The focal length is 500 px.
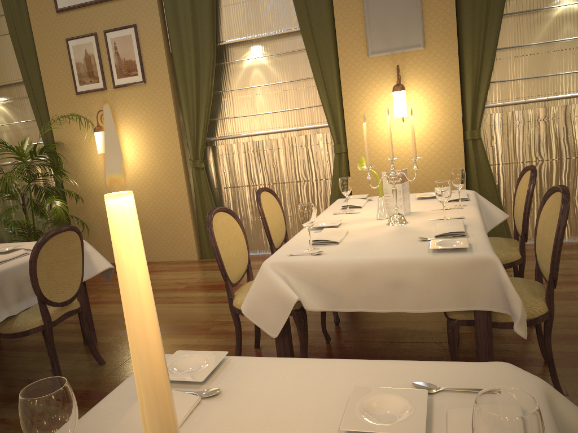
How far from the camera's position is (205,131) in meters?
5.41

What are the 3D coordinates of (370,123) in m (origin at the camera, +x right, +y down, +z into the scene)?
(0.79, -0.90, 4.83)

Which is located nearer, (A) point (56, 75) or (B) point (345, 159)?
(B) point (345, 159)

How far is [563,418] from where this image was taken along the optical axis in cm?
104

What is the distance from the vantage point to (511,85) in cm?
462

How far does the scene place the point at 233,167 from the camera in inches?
218

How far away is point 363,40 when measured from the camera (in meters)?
4.70

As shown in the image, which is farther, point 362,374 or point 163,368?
point 362,374

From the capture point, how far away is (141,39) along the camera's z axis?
536cm

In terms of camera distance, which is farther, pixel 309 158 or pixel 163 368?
pixel 309 158

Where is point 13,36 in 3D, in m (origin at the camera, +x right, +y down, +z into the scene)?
(-3.21, -2.10, 5.84)

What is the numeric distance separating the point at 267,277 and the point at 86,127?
4.36m

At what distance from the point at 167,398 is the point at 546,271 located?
2.31 m

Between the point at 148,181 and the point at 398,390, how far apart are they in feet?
16.5

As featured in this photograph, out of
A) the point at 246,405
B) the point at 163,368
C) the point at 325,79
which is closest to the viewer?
the point at 163,368

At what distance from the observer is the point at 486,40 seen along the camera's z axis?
4.43 meters

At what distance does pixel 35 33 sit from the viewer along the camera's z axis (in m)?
5.73

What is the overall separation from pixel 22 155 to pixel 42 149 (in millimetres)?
308

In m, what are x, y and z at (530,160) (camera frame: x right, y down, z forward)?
(2.25, -0.52, 4.65)

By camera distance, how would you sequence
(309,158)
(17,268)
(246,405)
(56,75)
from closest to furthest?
1. (246,405)
2. (17,268)
3. (309,158)
4. (56,75)

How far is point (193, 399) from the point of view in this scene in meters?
1.15

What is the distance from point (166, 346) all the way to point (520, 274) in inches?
91.7

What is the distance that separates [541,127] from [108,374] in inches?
163
